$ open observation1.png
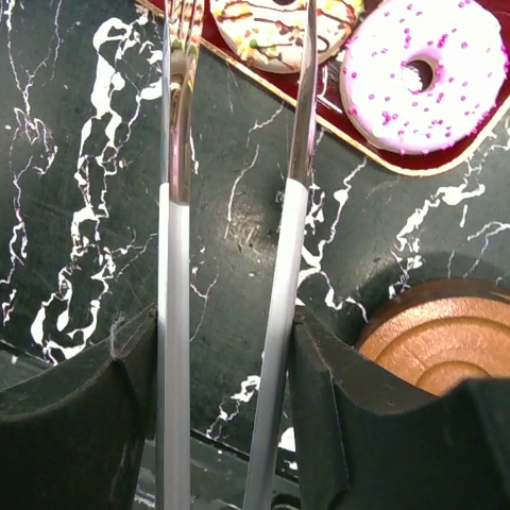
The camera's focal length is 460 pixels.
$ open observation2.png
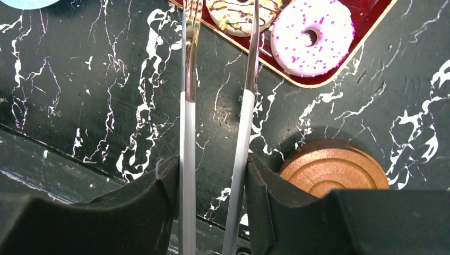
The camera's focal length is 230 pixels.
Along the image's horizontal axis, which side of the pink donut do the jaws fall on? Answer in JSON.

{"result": "left"}

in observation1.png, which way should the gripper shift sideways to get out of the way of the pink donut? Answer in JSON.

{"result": "left"}

